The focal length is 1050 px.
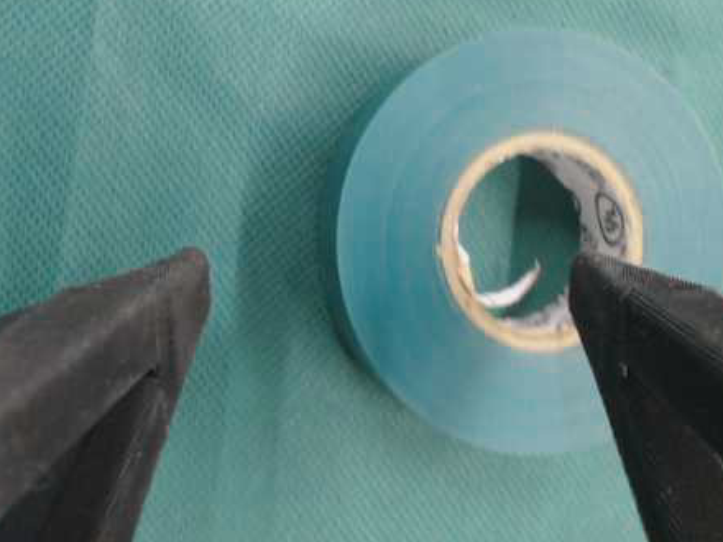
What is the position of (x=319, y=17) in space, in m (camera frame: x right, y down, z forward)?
(-0.007, -0.043, 0.178)

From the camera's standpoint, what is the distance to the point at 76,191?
169 mm

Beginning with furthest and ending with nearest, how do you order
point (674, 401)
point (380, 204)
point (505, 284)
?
point (505, 284) → point (380, 204) → point (674, 401)

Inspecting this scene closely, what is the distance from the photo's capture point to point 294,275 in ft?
0.59

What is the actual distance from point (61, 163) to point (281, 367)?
0.163 feet

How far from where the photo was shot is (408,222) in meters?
0.17

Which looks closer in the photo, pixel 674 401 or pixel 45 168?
pixel 674 401

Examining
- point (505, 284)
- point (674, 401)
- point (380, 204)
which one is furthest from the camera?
point (505, 284)

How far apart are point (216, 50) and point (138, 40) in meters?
0.01

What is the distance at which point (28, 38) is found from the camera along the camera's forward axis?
0.17 m

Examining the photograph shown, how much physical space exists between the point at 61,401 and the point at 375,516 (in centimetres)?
8.6

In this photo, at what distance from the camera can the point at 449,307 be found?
16.9 centimetres

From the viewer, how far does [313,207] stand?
0.18 meters

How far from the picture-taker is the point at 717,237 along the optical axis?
0.590ft

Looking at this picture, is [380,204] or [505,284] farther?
[505,284]

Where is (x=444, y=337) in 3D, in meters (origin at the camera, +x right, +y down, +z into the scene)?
(0.013, 0.011, 0.168)

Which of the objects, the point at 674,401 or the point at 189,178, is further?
the point at 189,178

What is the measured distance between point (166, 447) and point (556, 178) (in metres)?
0.08

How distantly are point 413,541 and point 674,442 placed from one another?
67 mm

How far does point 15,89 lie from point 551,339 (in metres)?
0.10

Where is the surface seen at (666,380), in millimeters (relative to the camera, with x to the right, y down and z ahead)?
(36, 13, 124)

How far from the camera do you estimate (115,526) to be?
132 mm

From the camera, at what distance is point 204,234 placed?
17.5cm
